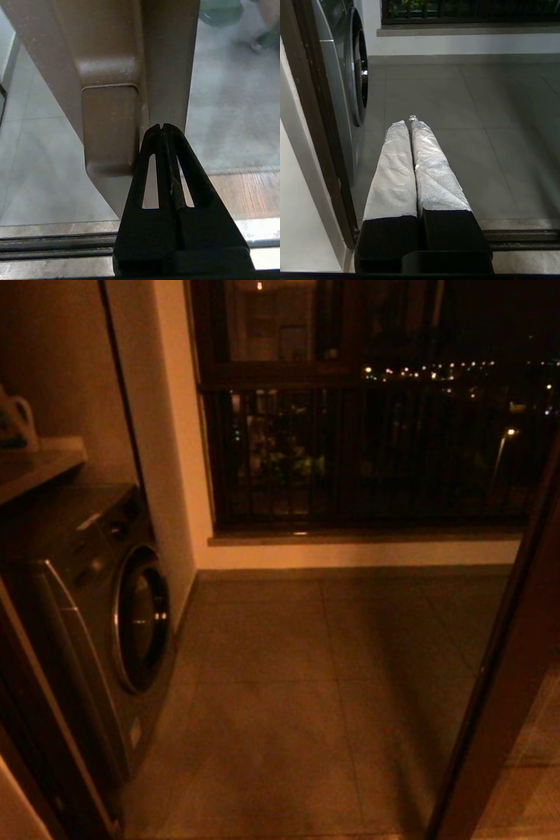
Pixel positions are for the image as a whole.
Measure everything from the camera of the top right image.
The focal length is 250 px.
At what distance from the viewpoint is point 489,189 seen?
4.186 ft

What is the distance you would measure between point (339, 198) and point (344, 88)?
0.41 meters

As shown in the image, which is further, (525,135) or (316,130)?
(525,135)

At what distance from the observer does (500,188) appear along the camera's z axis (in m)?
1.29

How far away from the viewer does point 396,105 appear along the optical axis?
179.7 cm

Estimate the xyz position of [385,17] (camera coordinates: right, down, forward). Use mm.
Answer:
(-312, -1100, 2250)

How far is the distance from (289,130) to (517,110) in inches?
62.10

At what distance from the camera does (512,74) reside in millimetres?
2112

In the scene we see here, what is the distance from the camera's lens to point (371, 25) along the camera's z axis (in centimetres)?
220.0

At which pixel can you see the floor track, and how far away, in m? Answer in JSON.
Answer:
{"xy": [525, 237], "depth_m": 1.061}

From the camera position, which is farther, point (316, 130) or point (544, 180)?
point (544, 180)

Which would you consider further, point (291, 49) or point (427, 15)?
point (427, 15)

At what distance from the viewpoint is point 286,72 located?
1.538 ft

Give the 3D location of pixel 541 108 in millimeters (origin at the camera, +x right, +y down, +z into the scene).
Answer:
(799, -208, 1802)

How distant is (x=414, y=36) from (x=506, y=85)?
913 mm

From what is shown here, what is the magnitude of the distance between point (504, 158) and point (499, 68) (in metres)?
1.03

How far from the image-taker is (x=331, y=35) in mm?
768

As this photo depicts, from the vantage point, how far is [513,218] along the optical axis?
117.2cm
